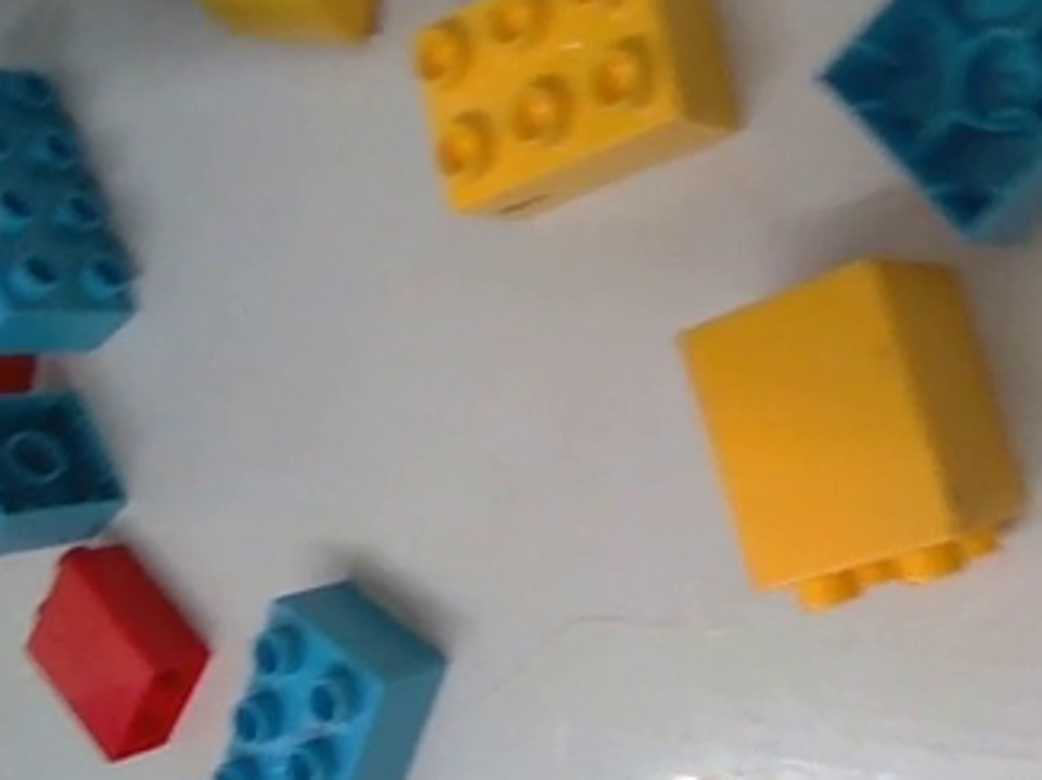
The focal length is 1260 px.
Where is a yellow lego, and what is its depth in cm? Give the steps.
Location: (858, 429)
Opposite edges: (809, 283), (902, 576)
Size in pixels = sqrt((902 - 809)^2 + (576 - 283)^2) = 307 px
True size ≈ 4.1 cm
Depth = focal length * true size / size in pixels = 1260 * 4.1 / 307 = 16.8 cm
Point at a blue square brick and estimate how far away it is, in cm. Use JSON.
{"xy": [20, 471], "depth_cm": 27.8}
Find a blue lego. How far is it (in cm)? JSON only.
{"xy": [992, 71], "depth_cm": 16.9}
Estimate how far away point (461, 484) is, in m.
0.241
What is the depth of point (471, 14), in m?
0.205
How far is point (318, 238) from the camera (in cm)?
25.4
